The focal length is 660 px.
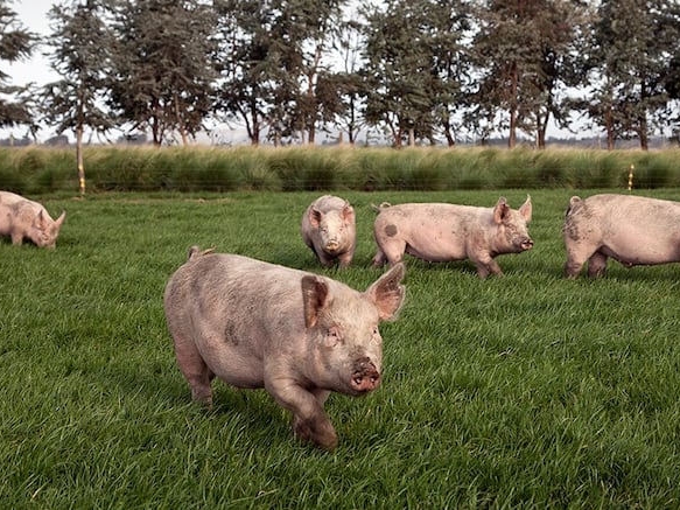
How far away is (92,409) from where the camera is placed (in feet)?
9.60

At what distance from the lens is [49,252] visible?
26.3 ft

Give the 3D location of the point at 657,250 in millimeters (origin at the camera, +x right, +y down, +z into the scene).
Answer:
(2930, -43, 6007)

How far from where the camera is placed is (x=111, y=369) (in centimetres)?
363

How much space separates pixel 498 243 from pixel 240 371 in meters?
4.15

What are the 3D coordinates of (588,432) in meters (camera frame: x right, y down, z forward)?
(1.04, 0.74, 2.74)

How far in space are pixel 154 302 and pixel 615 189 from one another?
15.5 metres

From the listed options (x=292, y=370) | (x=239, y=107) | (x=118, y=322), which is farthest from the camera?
(x=239, y=107)

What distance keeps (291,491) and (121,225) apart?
9.29 metres

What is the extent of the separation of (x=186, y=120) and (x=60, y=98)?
22.4 ft

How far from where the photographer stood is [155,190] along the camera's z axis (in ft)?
57.8

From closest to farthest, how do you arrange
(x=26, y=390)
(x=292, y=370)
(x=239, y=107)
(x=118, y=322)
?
(x=292, y=370) < (x=26, y=390) < (x=118, y=322) < (x=239, y=107)

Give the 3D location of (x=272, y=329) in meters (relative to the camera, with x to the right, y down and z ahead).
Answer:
(-0.25, 0.28, 2.52)

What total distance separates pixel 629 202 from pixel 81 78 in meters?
31.6

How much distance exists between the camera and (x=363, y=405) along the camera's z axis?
10.0 feet

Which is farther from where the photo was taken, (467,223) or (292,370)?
(467,223)

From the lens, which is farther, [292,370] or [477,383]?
[477,383]

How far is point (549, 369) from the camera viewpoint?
353 centimetres

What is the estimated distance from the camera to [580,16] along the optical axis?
37.3m

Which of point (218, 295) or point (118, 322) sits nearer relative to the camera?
point (218, 295)

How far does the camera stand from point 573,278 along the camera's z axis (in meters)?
6.36

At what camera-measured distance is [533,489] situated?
7.60ft

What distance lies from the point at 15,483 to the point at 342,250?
4893mm
